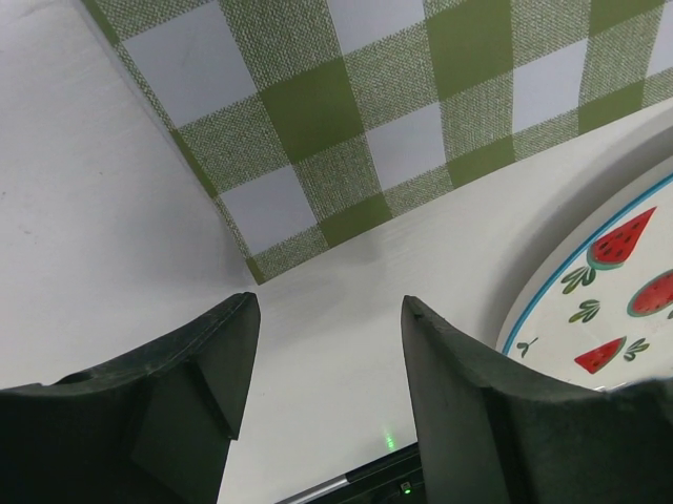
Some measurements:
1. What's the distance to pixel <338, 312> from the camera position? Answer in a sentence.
Its depth is about 182 mm.
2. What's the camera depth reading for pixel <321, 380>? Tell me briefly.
About 214 mm.
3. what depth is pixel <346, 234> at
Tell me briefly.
About 152 mm.
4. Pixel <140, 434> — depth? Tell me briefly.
Close to 65 mm.
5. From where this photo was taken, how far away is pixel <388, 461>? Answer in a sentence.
It's roughly 306 mm from the lens.
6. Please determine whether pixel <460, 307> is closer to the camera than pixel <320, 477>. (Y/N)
Y
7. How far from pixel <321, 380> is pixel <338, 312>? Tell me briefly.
Somewhere around 51 mm.
